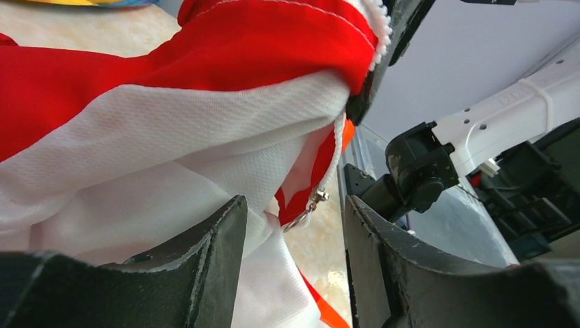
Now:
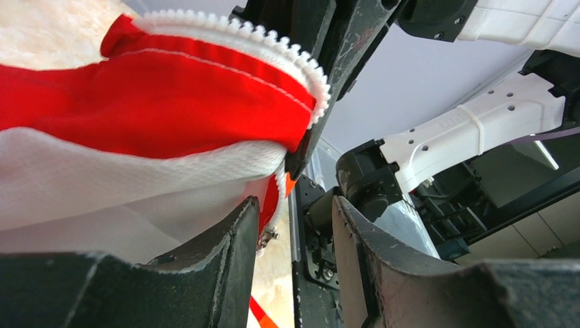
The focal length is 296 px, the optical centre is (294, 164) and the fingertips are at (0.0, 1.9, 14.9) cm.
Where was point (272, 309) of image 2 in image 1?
[327, 294]
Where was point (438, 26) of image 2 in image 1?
out of view
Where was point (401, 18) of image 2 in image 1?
out of view
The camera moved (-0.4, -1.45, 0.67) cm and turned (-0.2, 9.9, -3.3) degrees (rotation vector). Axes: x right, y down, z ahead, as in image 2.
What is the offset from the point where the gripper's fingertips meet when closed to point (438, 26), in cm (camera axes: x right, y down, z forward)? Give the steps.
In image 1: out of view, so can't triangulate
Depth by eye ≈ 22.4 cm
Right of the camera ≈ 11.0 cm
Down from the camera ≈ -10.6 cm
Offset = (right, down, depth) − fingertips = (11.0, -10.6, 22.4) − (0.0, 1.9, 14.9) = (11.0, -12.5, 7.5) cm
Between the fingers? no
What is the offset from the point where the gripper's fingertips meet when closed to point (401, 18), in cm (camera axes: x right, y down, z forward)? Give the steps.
In image 1: out of view, so can't triangulate
Depth by eye ≈ 21.5 cm
Right of the camera = (x − centre x) × depth ÷ focal length = (401 − 294) × 21.5 ÷ 296 = 7.8 cm
Down from the camera = (y − centre y) × depth ÷ focal length = (18 − 164) × 21.5 ÷ 296 = -10.6 cm
Offset = (right, down, depth) − fingertips = (7.8, -10.6, 21.5) − (0.0, 1.9, 14.9) = (7.8, -12.5, 6.6) cm
Between the fingers? no
